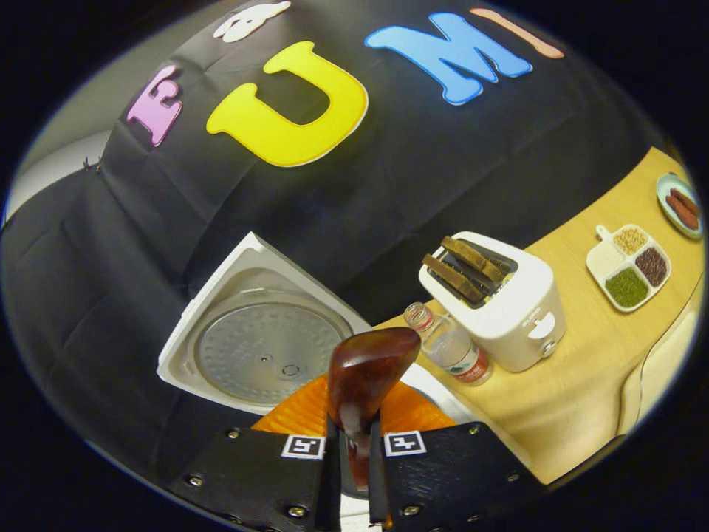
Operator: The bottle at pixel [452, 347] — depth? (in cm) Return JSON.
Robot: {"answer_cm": 24.3}
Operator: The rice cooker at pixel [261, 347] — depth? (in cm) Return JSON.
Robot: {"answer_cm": 21.7}
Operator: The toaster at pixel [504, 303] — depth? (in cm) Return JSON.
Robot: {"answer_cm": 21.3}
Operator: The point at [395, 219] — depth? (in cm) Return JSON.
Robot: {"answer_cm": 48.0}
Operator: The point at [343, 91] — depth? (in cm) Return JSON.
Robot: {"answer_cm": 34.2}
